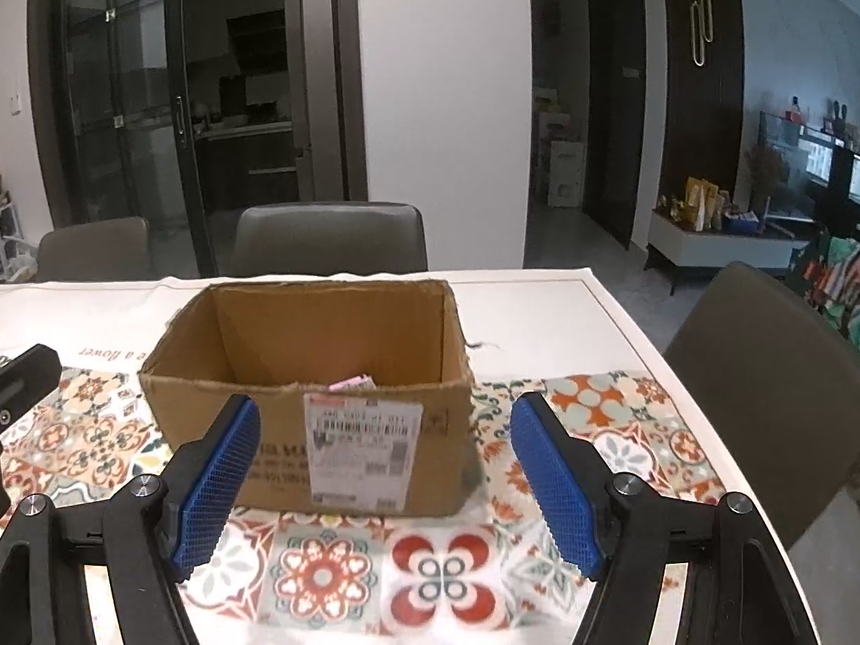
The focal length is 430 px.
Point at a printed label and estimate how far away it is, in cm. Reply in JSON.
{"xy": [360, 442], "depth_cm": 26.7}
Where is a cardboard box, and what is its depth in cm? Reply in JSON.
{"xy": [280, 343], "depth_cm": 40.7}
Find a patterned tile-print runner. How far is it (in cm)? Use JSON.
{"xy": [486, 567], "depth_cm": 26.7}
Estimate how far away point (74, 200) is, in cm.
165.8
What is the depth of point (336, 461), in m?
0.279
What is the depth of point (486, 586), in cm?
25.2
